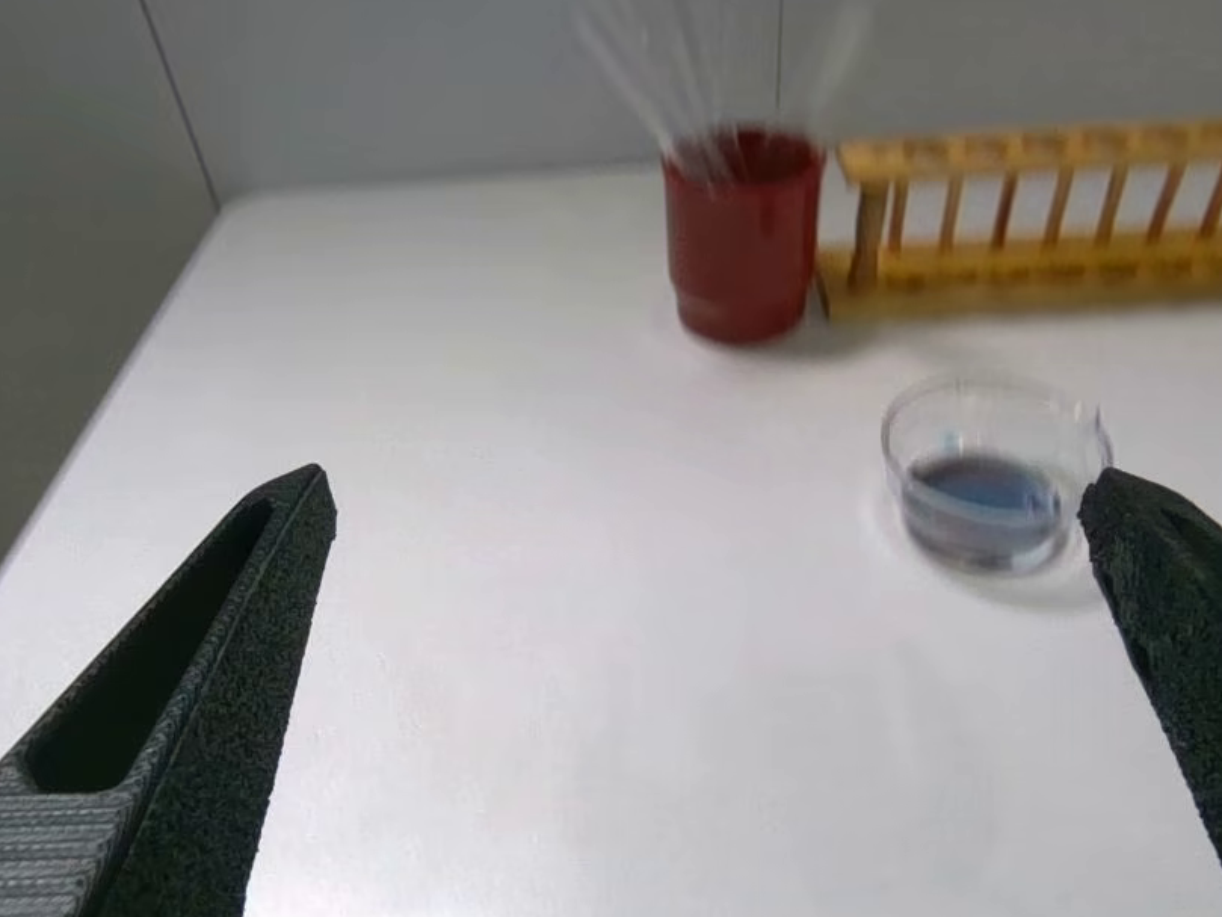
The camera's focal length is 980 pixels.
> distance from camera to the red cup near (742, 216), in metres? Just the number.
0.465
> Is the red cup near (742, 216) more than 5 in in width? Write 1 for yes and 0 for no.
0
